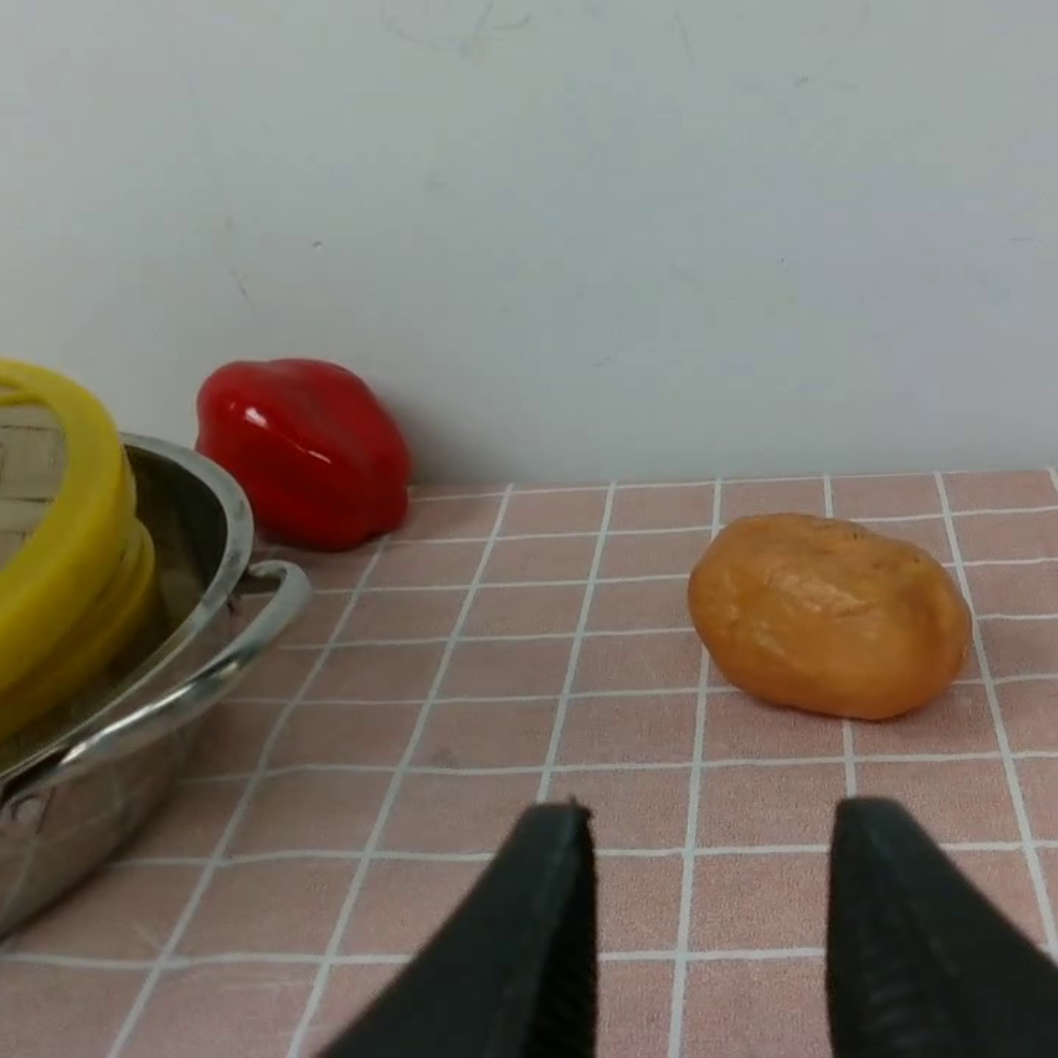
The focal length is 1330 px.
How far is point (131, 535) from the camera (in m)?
0.384
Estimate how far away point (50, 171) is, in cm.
52.8
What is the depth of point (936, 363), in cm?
53.8
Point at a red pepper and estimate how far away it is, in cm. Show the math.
Location: (300, 447)
Opposite edges: (240, 362), (377, 537)
Span in pixels = sqrt((377 - 240)^2 + (537 - 362)^2) = 222 px
Physical span: about 8.6 cm
Distance from the camera = focal length * physical span / span in pixels = 1330 * 8.6 / 222 = 51.5 cm
